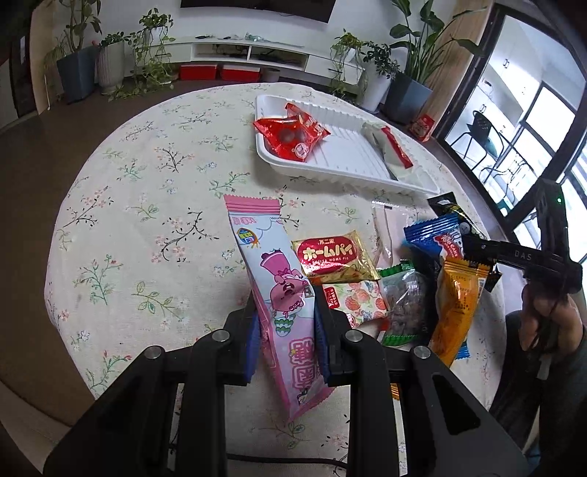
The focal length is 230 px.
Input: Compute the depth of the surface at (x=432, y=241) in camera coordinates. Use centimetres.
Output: About 17.1 cm from the camera.
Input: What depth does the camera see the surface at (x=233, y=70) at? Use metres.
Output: Approximately 1.582 m.
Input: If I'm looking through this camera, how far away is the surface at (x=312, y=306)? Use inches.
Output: It's about 4.0 in away.
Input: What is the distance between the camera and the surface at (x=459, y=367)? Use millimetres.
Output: Depth: 152 mm.
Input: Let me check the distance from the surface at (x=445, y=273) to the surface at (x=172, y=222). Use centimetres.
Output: Somewhere around 23.1 cm.
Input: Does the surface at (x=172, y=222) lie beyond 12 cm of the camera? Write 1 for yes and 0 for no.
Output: 1
